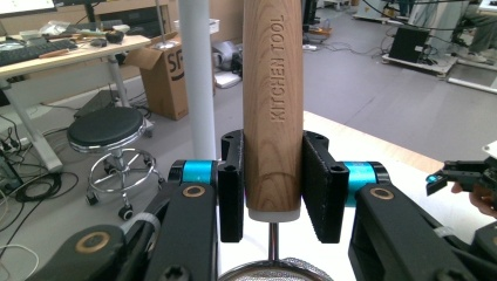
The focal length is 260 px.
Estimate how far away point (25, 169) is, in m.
1.533
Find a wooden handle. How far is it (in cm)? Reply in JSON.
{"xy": [273, 89], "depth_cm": 9.6}
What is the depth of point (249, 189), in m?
0.102
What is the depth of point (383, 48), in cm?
335.4
